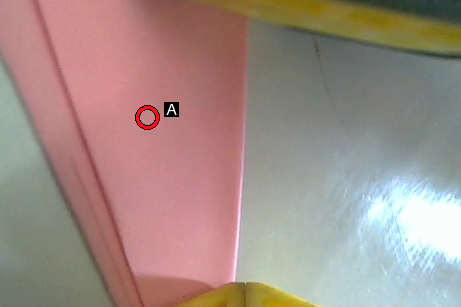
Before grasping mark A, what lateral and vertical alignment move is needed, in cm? Left: 1.9 cm; up: 4.6 cm.
